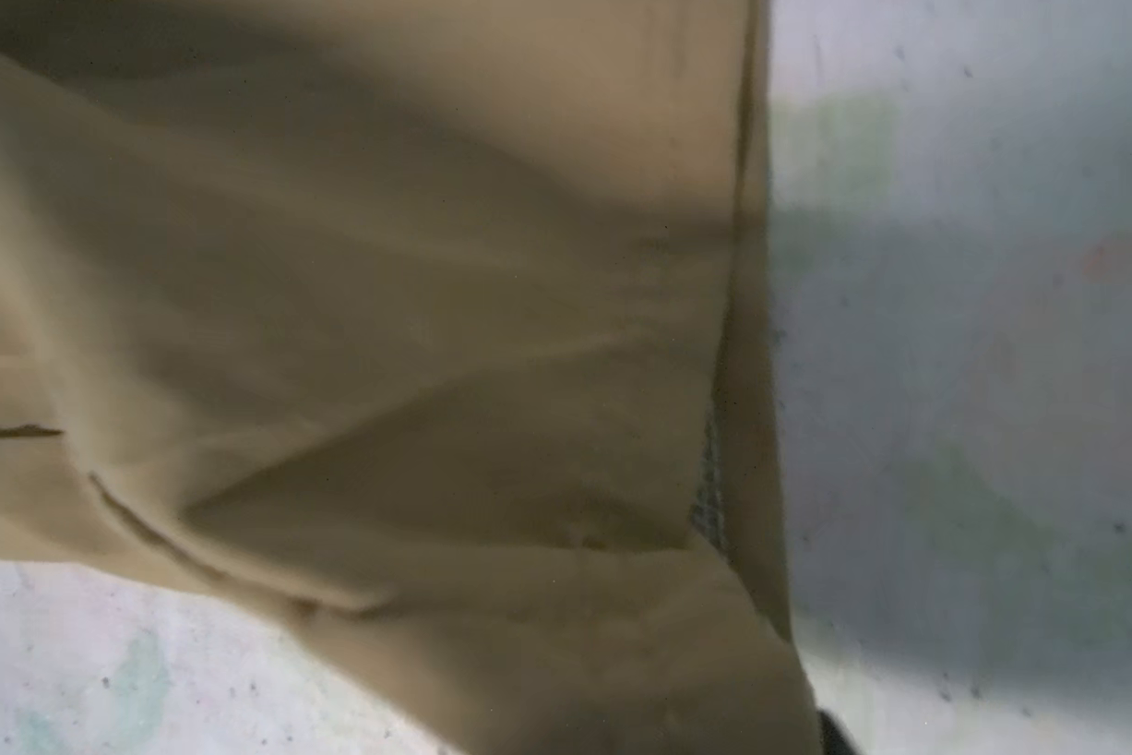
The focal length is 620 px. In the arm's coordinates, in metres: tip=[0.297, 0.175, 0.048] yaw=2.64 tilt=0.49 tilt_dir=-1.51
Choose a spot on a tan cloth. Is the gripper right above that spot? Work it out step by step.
Tan cloth: pixel (255, 140)
Where the gripper would land: (645, 739)
Error right in the image ≈ -0.080 m
Error up in the image ≈ 0.093 m
Image right, in the arm's axes = (cos(yaw), sin(yaw)) = (cos(2.64), sin(2.64)) = (-0.877, 0.481)
Image up, in the arm's axes = (-sin(yaw), cos(yaw)) = (-0.481, -0.877)
Move = error right × image right + error up × image up = -0.080 × (-0.877, 0.481) + 0.093 × (-0.481, -0.877) = (0.025, -0.120) m
New position = tip + move = (0.297, 0.175) + (0.025, -0.120) = (0.322, 0.055) m
Length of the move = √(0.025² + (-0.120)²) = 0.123 m
Lined up (within 0.02 m)? 0.123 ≥ 0.02, so no
